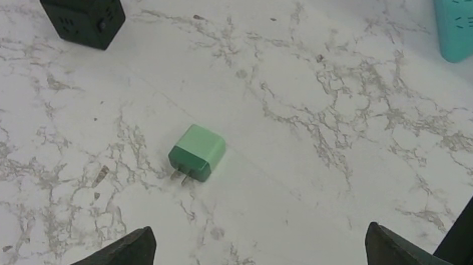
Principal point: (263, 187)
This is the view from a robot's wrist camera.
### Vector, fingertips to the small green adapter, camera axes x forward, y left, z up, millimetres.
(230, 63, 49)

